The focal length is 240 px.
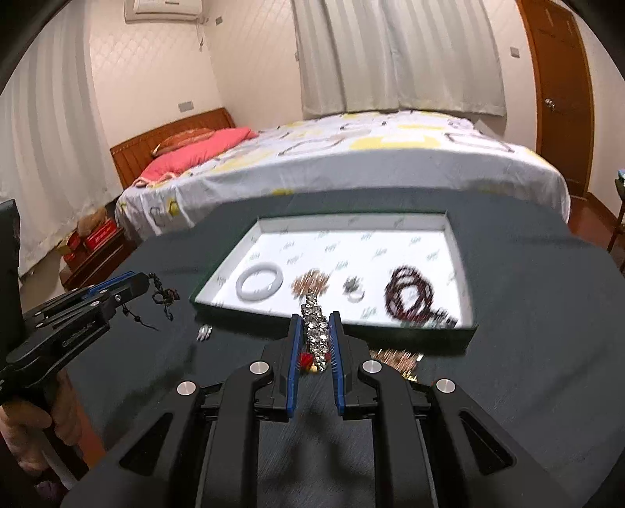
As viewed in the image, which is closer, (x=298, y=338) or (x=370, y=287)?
(x=298, y=338)

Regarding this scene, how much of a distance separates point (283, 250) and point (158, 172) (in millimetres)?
1261

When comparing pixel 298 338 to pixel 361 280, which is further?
pixel 361 280

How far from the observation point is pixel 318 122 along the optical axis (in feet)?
4.93

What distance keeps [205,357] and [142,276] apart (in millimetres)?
128

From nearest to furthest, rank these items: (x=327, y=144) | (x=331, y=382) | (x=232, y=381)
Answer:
(x=232, y=381) < (x=331, y=382) < (x=327, y=144)

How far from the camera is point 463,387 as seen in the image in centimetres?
16.0

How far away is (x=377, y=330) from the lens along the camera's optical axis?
0.20 meters

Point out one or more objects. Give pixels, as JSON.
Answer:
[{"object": "silver crystal bracelet", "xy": [317, 332]}, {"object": "copper bead bracelet", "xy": [311, 283]}, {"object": "small ring", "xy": [355, 294]}, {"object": "dark red bead strand", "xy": [410, 295]}, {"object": "white bangle", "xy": [260, 286]}]

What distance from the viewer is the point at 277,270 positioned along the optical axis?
13.21 inches

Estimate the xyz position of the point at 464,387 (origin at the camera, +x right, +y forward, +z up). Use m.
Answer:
(0.130, 0.160, -0.110)

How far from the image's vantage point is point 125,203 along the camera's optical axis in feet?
3.38

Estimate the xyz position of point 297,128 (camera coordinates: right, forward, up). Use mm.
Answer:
(-123, 1447, 906)

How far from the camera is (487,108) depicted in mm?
1183

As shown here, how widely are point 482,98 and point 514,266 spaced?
5.964 feet

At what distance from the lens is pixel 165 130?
4.528 feet

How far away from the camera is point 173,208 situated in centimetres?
88.3

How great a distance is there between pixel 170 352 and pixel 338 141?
770 mm
